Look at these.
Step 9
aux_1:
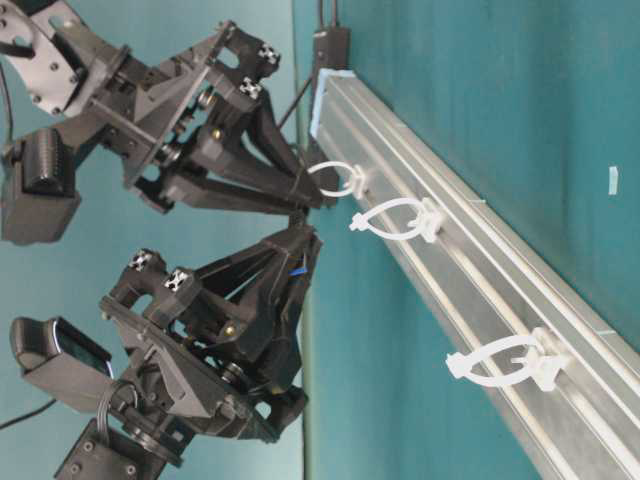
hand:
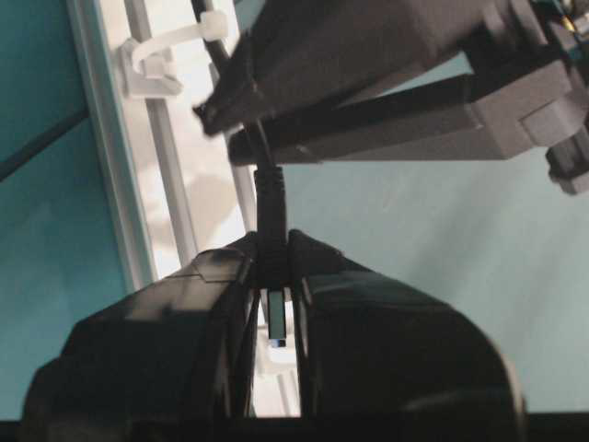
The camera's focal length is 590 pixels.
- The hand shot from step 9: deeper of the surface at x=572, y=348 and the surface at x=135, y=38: The surface at x=572, y=348
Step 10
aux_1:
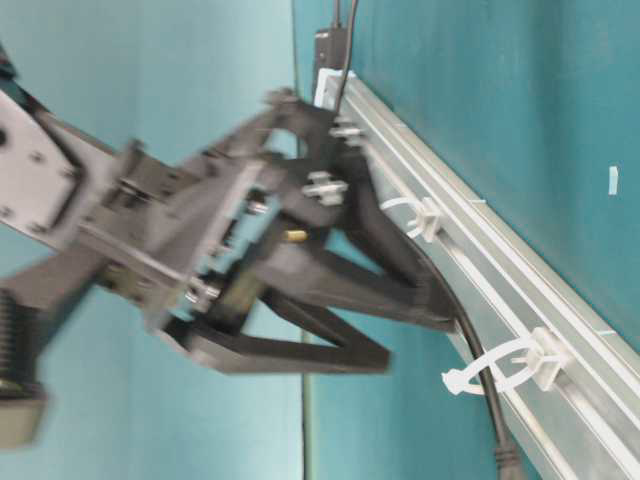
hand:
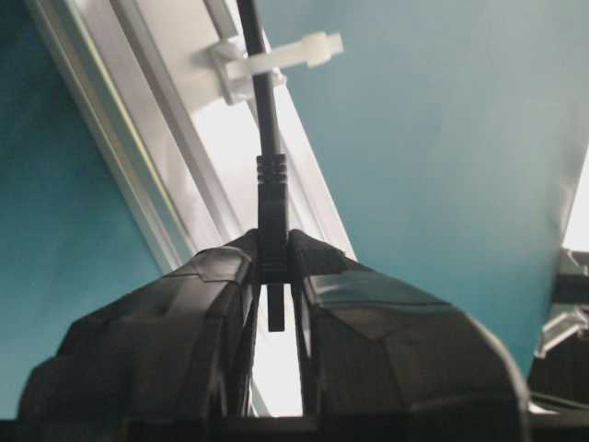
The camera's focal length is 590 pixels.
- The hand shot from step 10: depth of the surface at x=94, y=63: 164 millimeters
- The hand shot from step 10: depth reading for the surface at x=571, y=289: 334 millimeters
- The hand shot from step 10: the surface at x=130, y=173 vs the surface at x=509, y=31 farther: The surface at x=509, y=31
